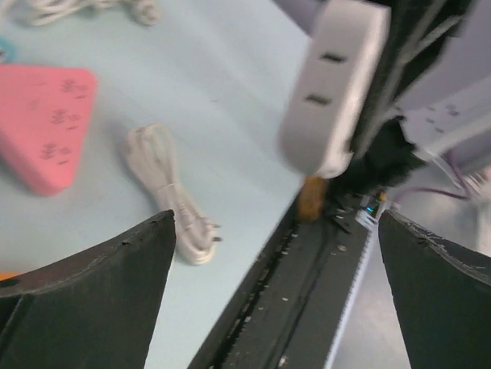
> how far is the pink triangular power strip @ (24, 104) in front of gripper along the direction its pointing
Looks like 7.2 in.
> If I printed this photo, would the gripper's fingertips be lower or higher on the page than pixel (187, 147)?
The gripper's fingertips are lower in the photo.
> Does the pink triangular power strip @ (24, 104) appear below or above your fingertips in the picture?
The pink triangular power strip @ (24, 104) appears above the fingertips in the picture.
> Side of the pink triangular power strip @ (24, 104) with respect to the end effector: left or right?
Left, as far as I can tell.
